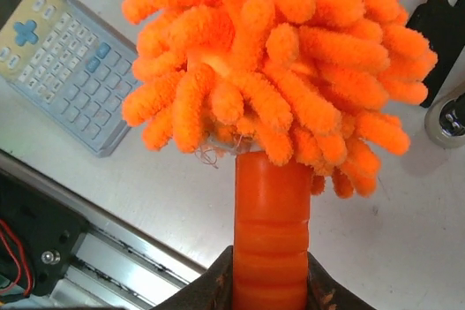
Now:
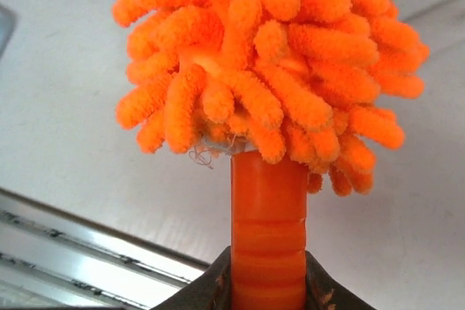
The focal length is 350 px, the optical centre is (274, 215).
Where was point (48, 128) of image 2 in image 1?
[177, 174]
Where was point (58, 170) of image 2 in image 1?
[178, 214]
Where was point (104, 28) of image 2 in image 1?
hidden
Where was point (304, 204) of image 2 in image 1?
moved
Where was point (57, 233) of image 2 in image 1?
[166, 270]
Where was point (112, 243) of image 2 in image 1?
hidden
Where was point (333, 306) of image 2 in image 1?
on the gripper
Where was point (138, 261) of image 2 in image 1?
hidden
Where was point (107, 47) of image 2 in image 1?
hidden
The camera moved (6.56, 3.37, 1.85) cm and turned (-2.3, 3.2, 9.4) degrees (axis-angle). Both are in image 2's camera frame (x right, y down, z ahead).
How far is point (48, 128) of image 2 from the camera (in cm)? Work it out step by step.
Same point in image 1: (177, 174)
Lens distortion: small
Without the rotation = (177, 174) rotated by (2.3, -3.2, -9.4) degrees = (148, 177)
Shift in x = 148 − 48 = 100 px
Pixels from centre = 148 − 274 = -126 px
Depth = (focal length × move right − pixels from centre × move ahead) ÷ shift = (350 × 6.56 − (-126) × 1.85) ÷ 100 = (2296 − (-233.1)) ÷ 100 = 2529.1 ÷ 100 = 25.3 cm
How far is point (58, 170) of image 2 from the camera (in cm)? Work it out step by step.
Same point in image 1: (178, 214)
Lens distortion: small
Without the rotation = (178, 214) rotated by (2.3, -3.2, -9.4) degrees = (157, 217)
Shift in x = 157 − 58 = 99 px
Pixels from centre = 157 − 274 = -117 px
Depth = (focal length × move right − pixels from centre × move ahead) ÷ shift = (350 × 6.56 − (-117) × 1.85) ÷ 99 = (2296 − (-216.45)) ÷ 99 = 2512.45 ÷ 99 = 25.4 cm
